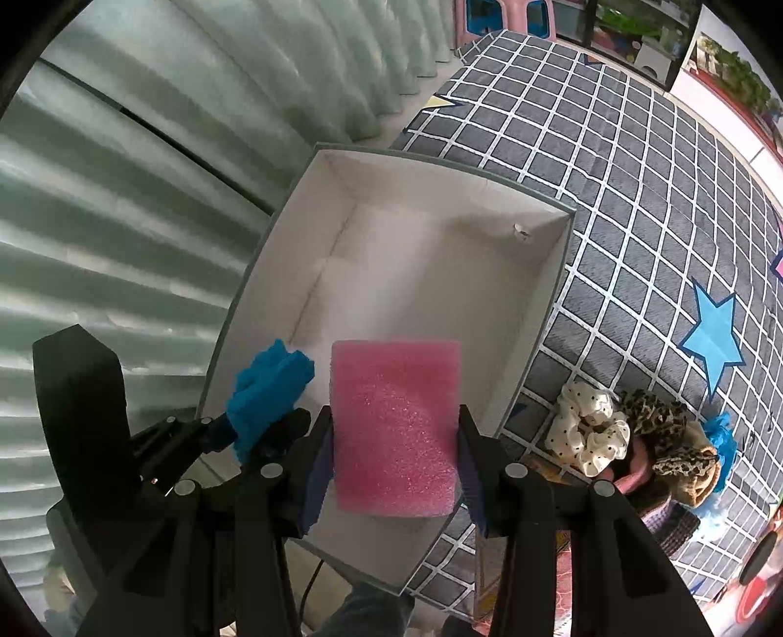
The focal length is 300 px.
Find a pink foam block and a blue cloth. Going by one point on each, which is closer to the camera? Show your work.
Pink foam block: at (392, 394), depth ≈ 10.5 cm
Blue cloth: at (267, 390), depth ≈ 15.5 cm
Depths: 10.5 < 15.5
Closer to the camera: pink foam block
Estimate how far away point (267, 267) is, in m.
0.218
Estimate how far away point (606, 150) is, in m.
0.232
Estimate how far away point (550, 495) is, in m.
0.062
